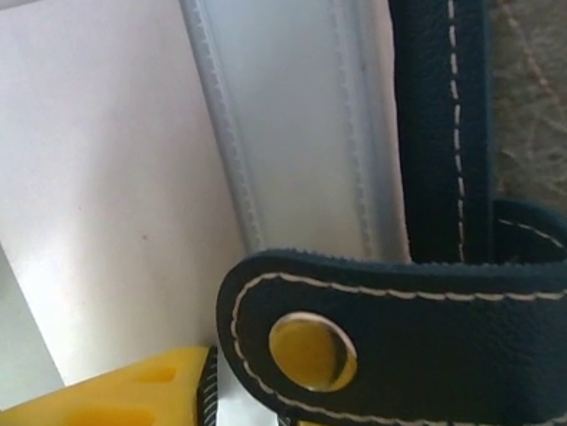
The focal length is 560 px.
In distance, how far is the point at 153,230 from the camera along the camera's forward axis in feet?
0.269

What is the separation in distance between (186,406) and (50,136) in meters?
0.041

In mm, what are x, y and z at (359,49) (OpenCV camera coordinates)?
(9, -19, 63)

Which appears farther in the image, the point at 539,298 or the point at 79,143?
the point at 79,143

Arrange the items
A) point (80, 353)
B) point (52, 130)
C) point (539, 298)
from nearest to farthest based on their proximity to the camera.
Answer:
point (539, 298) < point (52, 130) < point (80, 353)

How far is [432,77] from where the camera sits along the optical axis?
65 mm

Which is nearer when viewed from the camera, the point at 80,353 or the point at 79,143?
the point at 79,143

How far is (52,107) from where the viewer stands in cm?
7.5

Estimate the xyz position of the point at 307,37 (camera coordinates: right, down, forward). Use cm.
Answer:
(0.3, -2.0, 6.4)

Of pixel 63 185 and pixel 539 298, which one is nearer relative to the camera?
pixel 539 298

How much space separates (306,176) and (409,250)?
17 millimetres

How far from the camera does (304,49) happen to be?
0.064m

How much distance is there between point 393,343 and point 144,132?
0.135 feet

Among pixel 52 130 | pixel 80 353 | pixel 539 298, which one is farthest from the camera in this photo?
pixel 80 353

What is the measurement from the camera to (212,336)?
0.090 meters

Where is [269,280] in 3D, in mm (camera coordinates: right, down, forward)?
(-2, 7, 61)

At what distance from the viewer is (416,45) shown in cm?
6.4

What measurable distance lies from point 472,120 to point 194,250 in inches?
1.65

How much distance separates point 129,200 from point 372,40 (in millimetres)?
41

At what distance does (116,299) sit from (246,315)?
0.035 metres

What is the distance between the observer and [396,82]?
0.067 metres

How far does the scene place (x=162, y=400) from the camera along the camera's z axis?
0.235 feet

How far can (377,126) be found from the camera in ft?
0.221
